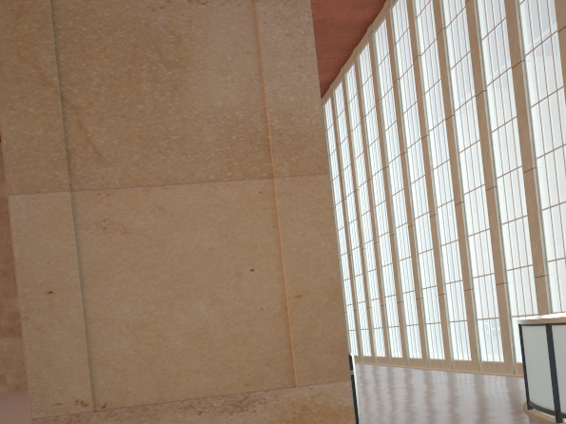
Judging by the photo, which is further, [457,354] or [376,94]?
[376,94]

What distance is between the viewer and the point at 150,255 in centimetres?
815

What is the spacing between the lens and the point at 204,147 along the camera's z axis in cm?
839

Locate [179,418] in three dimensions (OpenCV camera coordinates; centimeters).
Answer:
(-99, 196, 791)

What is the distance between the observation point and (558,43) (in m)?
25.4

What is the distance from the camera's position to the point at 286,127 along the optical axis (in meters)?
8.51

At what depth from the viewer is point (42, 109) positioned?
8187 millimetres

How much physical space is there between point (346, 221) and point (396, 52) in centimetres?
1461

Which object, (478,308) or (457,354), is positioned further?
(457,354)

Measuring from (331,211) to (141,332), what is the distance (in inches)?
86.5

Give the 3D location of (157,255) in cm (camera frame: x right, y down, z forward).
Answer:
(-119, 42, 816)

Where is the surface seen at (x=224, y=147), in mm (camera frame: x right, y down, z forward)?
(-557, -612, 8420)

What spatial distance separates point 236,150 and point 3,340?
55054mm

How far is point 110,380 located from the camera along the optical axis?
791 centimetres

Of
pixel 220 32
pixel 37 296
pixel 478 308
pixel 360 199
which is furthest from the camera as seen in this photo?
pixel 360 199

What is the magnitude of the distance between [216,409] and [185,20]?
3.77m

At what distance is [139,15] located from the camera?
8.49 m

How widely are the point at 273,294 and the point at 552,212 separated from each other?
1997 centimetres

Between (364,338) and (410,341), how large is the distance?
954 cm

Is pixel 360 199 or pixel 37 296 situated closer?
pixel 37 296

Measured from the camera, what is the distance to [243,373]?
8.09 metres

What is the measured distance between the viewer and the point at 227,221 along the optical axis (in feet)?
27.3

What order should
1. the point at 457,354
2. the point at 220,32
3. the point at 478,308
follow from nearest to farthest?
the point at 220,32 → the point at 478,308 → the point at 457,354
